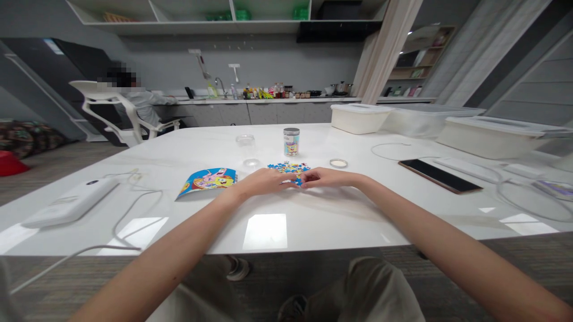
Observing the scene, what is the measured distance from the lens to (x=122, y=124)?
5.209ft

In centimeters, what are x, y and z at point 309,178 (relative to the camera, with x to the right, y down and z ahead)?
(6.8, 6.0, 36.7)

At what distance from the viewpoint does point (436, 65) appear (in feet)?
6.46

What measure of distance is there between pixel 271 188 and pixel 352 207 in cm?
17.8

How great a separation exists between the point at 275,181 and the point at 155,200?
28.9 cm

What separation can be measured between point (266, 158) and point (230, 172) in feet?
0.49

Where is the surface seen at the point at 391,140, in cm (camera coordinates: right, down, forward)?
(48.5, -12.6, 62.7)

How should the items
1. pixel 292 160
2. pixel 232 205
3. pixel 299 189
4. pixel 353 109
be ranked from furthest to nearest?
1. pixel 353 109
2. pixel 292 160
3. pixel 299 189
4. pixel 232 205

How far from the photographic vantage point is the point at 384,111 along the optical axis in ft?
2.08

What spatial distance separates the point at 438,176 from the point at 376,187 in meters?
0.26

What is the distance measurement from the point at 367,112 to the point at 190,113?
7.438 feet

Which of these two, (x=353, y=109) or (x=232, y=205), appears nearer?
(x=232, y=205)

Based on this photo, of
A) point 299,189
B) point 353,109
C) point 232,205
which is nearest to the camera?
point 232,205

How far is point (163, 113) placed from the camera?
1.85m

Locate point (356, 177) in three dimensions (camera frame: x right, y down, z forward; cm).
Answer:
(14.8, 4.2, 28.6)

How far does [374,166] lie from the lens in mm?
433

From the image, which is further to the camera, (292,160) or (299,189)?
(292,160)

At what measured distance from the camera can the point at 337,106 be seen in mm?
778

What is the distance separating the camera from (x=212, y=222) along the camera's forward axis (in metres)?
0.23

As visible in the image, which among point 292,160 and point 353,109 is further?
point 353,109

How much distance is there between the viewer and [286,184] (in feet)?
1.05

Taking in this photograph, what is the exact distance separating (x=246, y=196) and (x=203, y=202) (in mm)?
122

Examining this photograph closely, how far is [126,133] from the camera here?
156.8 cm
